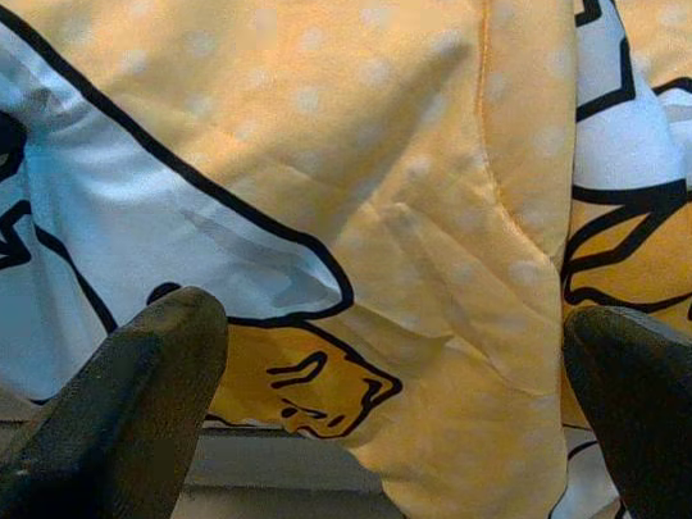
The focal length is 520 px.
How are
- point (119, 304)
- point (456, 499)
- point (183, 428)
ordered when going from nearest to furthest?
point (183, 428) < point (119, 304) < point (456, 499)

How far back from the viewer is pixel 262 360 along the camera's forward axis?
0.928ft

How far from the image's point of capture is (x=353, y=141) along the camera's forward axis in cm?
20.6

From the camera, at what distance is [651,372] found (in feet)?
0.244

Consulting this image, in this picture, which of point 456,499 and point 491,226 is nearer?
point 491,226

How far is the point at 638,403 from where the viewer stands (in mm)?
78

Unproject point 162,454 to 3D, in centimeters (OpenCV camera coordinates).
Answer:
(-2.5, 2.7, 7.2)

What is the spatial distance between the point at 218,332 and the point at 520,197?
0.474 ft

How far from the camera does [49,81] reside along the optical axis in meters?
0.214

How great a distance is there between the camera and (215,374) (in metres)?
0.100

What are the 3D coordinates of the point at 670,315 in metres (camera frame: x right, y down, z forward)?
(0.139, 0.024, 0.219)

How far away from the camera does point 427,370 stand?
268mm

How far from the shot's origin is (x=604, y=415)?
89mm

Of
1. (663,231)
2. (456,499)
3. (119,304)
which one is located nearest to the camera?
(663,231)

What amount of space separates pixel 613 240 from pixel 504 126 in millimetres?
63

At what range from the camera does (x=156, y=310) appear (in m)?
0.088

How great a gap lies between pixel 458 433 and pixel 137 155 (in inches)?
8.42

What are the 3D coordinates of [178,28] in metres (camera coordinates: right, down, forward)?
(-0.066, -0.091, 0.209)

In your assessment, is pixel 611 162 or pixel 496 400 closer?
pixel 611 162

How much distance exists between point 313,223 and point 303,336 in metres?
0.073

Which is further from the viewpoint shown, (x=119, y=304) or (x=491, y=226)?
(x=119, y=304)

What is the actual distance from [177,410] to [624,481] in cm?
7.2

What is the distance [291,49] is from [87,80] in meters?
0.083
